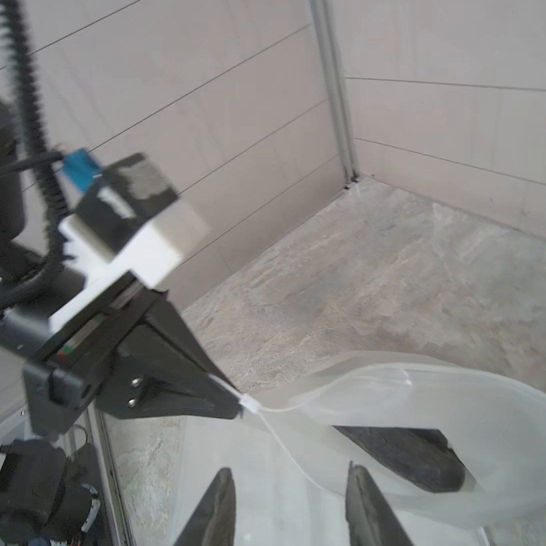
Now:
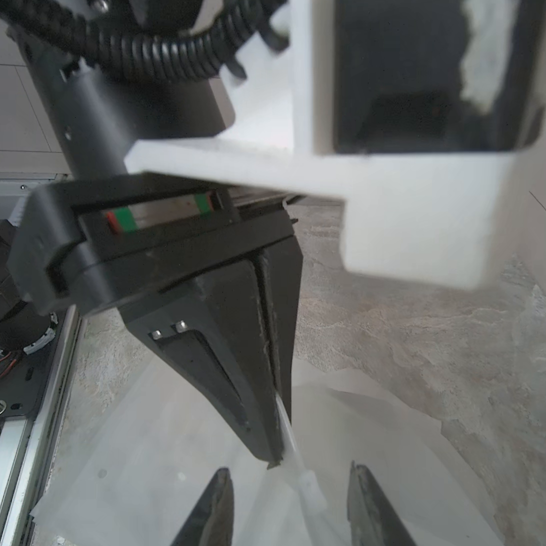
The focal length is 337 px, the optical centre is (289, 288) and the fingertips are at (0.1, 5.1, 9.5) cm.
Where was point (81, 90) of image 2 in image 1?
[11, 321]
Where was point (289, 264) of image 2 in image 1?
[165, 311]
